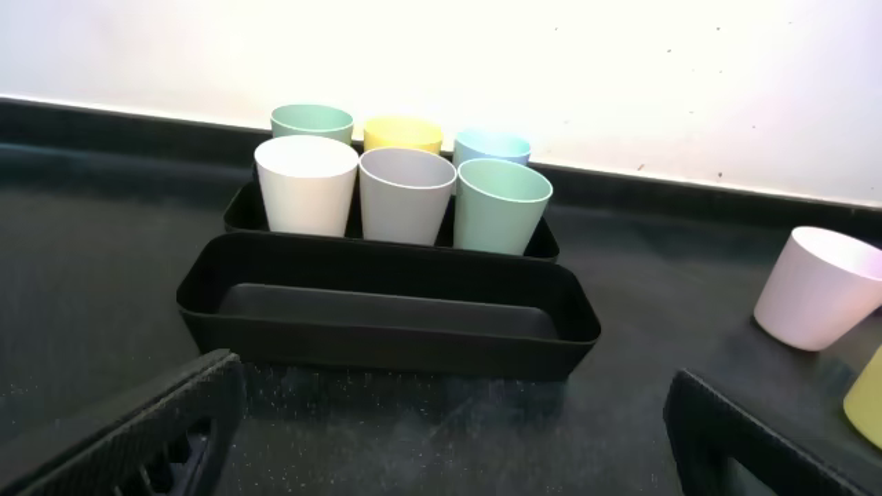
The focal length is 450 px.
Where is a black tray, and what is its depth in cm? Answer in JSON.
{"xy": [338, 302], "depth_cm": 34.4}
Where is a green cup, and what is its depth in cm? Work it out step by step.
Position in the image: (506, 218)
Edges: (457, 201), (543, 211)
Span in pixels = sqrt((543 - 457)**2 + (211 - 201)**2) = 87 px
Actual span ~ 7.2 cm
Distance = focal length * actual span / span in pixels = 450 * 7.2 / 87 = 37.2 cm
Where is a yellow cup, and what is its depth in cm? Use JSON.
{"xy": [390, 131], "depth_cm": 47.2}
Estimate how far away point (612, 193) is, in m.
0.574
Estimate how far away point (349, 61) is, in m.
0.495
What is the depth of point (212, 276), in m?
0.321
